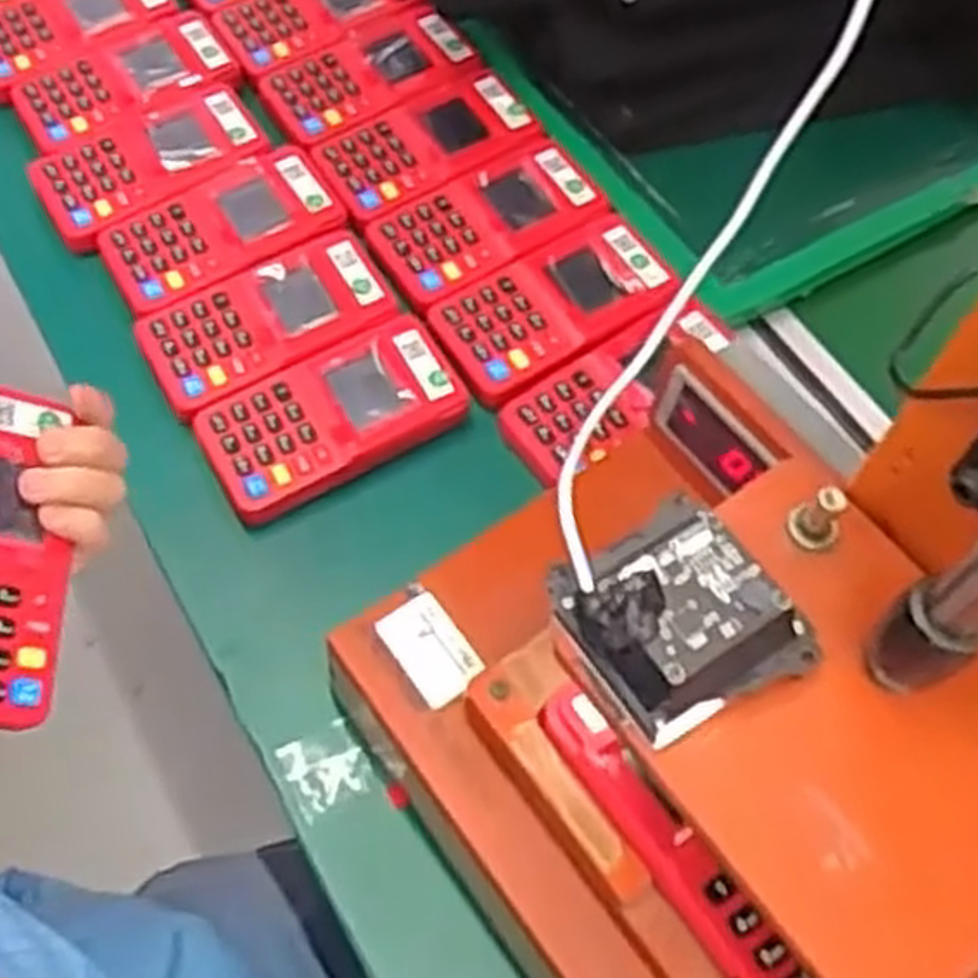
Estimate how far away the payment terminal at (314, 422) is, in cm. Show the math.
Opposite edges: (214, 474), (446, 357)
Physical size ≈ 12.4 cm
Apparent size = sqrt((446 - 214)^2 + (474 - 357)^2) = 260 px
Focal length ≈ 1200 px
Distance = focal length * physical size / apparent size = 1200 * 12.4 / 260 = 57.2 cm
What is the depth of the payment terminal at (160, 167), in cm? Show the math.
Opposite edges: (47, 215), (241, 101)
Physical size ≈ 12.2 cm
Apparent size = sqrt((241 - 47)^2 + (215 - 101)^2) = 225 px
Distance = focal length * physical size / apparent size = 1200 * 12.2 / 225 = 65.1 cm
